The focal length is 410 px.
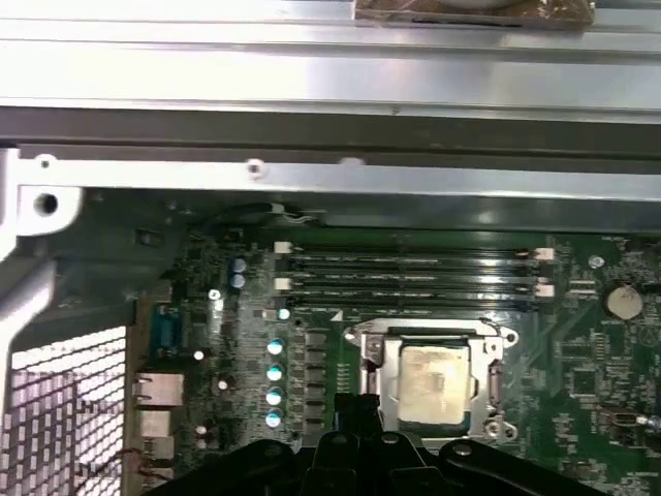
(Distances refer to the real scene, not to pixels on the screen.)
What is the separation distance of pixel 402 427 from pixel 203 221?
6.32 inches

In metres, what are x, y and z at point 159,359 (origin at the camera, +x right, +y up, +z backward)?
(-0.095, -0.060, -0.230)

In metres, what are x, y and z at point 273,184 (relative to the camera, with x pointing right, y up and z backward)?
(-0.013, 0.016, -0.097)

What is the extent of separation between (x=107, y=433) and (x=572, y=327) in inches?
10.16

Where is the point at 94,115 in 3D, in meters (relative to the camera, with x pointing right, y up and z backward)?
(-0.055, 0.033, -0.096)

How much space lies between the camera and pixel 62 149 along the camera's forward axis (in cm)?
9.7

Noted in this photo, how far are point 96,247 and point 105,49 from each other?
21.0 cm

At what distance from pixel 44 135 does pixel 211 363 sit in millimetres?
171

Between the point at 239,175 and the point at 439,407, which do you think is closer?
the point at 239,175

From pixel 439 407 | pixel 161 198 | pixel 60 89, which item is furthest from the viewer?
pixel 60 89

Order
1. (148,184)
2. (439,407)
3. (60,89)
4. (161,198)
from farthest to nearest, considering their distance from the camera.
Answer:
(60,89) > (439,407) > (161,198) > (148,184)

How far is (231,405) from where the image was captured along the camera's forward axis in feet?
0.785

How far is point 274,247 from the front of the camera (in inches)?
9.59

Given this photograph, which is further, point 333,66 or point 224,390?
point 333,66

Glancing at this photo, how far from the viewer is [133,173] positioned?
0.097 meters

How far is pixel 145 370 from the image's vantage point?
216 mm

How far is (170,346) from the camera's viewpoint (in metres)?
0.235

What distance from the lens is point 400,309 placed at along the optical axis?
242mm

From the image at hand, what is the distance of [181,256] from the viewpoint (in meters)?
0.244

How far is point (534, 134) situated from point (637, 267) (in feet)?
0.675

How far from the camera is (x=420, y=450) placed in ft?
0.367

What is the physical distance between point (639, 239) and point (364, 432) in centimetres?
22.3

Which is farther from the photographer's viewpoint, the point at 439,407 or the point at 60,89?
the point at 60,89
